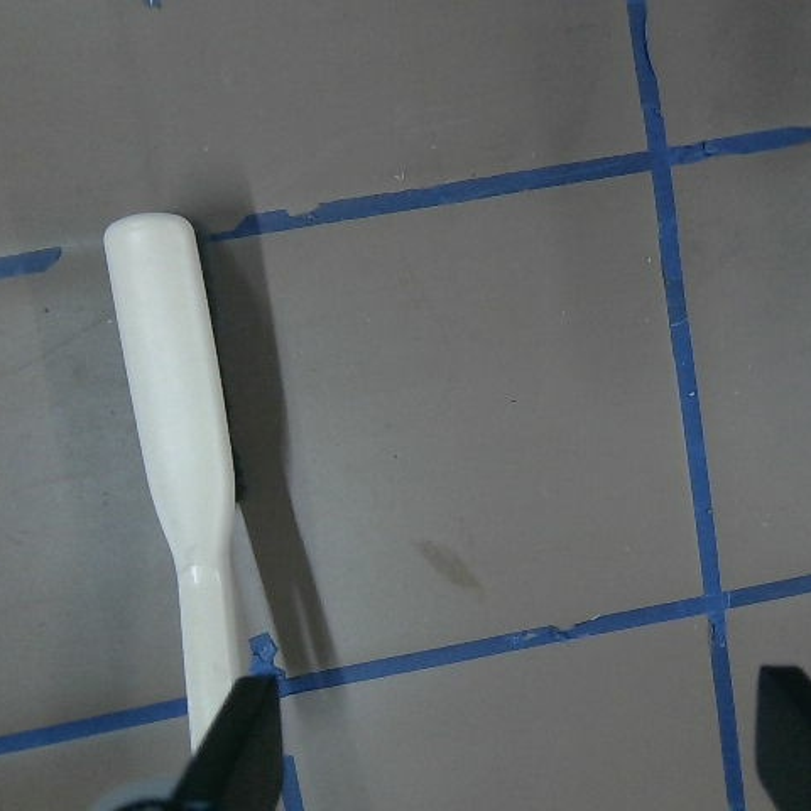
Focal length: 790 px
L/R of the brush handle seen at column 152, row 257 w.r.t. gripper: left
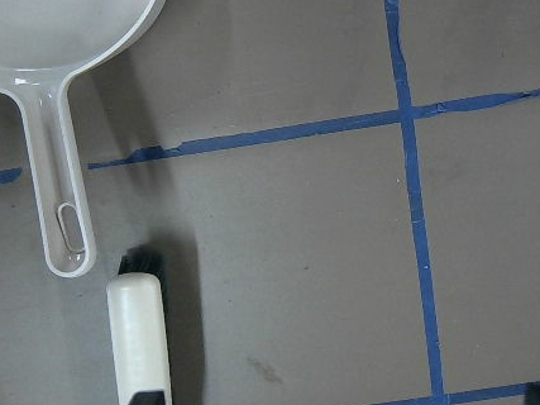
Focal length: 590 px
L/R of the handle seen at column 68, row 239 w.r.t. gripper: left
